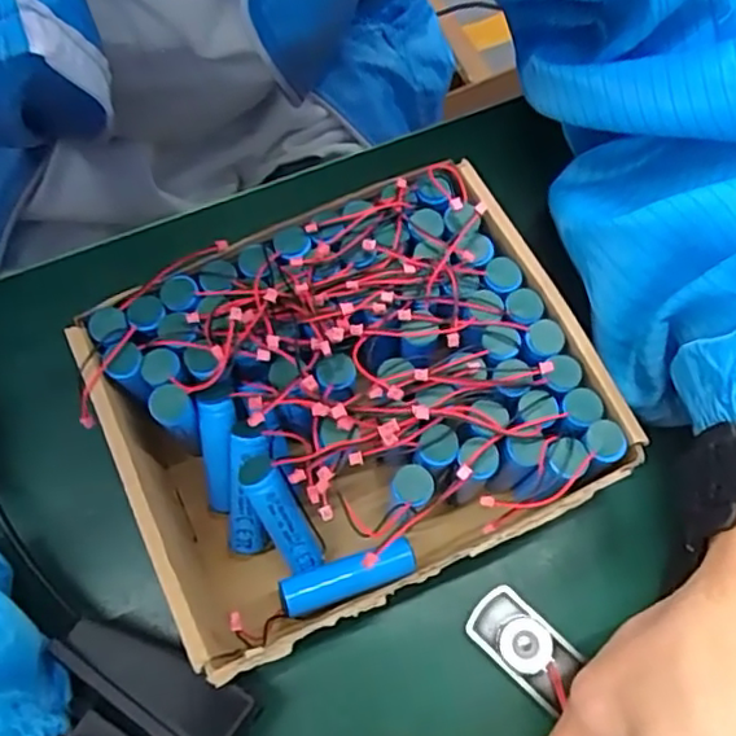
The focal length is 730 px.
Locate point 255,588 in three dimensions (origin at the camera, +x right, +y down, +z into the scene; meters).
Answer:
(-0.044, 0.086, 0.283)

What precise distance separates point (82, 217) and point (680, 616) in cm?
37.9

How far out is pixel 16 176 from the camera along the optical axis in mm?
425

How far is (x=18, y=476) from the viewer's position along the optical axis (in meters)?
0.30

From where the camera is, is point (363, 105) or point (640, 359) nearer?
point (640, 359)

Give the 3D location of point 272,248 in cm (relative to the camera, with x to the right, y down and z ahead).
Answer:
(-3.6, -4.5, 27.6)

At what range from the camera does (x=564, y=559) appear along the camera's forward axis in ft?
0.93

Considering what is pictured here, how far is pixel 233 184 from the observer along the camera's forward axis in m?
0.46

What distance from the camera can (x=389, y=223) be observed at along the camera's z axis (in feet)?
0.91

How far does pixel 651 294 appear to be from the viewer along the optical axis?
0.26 metres

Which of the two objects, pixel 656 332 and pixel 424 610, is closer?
pixel 656 332

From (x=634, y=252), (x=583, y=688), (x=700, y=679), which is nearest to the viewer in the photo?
(x=700, y=679)

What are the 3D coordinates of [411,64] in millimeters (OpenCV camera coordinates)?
(30, -207, 494)

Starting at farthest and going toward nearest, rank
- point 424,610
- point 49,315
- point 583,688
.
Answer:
1. point 49,315
2. point 424,610
3. point 583,688

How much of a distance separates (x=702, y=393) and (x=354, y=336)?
0.12m

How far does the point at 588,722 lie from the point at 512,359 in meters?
0.12

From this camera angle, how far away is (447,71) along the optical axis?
1.691ft

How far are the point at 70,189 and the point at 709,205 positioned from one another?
34.9 cm

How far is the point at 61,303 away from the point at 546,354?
0.22m

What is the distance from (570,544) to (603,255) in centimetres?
11.3

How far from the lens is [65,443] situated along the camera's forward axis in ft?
1.02

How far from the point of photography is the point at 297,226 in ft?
0.91

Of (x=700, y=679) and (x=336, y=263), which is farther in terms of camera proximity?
(x=336, y=263)
